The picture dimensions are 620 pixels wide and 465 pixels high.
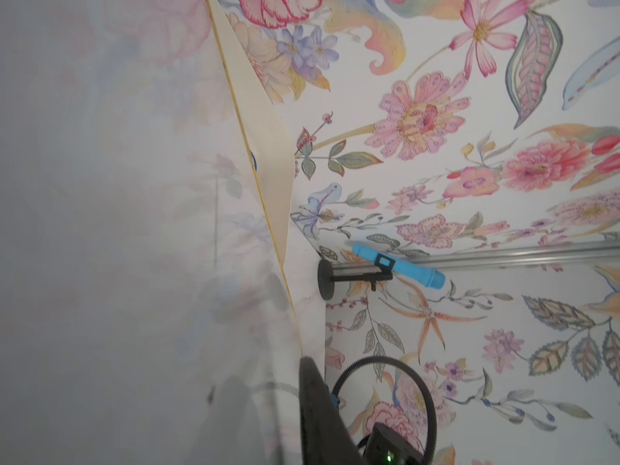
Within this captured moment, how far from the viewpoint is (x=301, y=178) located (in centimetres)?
55.2

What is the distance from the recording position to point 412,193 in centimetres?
57.7

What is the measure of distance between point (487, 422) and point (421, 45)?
0.726 meters

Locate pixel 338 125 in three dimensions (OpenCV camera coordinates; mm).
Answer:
(45, -168, 439)

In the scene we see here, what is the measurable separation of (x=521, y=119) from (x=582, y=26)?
117mm

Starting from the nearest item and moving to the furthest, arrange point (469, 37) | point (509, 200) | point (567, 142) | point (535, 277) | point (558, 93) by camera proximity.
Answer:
point (469, 37) → point (558, 93) → point (567, 142) → point (509, 200) → point (535, 277)

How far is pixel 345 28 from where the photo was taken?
32.2 centimetres

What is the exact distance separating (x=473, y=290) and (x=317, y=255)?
426mm

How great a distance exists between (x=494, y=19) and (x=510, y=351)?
65.8 cm

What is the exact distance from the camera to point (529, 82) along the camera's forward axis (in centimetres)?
37.8

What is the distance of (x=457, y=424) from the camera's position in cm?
64.6

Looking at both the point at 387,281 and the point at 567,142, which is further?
the point at 387,281

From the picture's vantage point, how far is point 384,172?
1.730 feet

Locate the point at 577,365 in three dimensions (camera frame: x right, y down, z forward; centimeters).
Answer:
(56.7, 26.5, 62.7)

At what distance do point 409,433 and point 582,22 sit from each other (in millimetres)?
754

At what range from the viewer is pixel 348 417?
71.6 cm

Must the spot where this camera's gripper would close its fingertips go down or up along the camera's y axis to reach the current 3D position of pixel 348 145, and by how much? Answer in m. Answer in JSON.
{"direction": "up", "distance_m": 0.195}

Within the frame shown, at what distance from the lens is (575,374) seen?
24.48 inches

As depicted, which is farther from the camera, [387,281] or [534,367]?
[387,281]

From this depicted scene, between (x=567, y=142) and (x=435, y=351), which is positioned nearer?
(x=567, y=142)

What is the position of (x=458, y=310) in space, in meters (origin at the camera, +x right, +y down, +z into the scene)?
(0.391, 0.194, 0.744)

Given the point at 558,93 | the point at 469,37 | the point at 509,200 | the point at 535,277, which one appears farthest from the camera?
the point at 535,277

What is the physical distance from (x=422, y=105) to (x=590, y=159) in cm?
31.5

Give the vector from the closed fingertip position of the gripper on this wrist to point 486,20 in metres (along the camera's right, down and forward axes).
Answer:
(0.210, -0.277, 0.222)

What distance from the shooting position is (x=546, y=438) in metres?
0.594

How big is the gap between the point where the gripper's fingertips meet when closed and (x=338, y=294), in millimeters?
798

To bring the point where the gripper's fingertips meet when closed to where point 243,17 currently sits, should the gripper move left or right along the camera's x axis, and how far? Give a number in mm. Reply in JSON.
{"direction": "left", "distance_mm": 73}
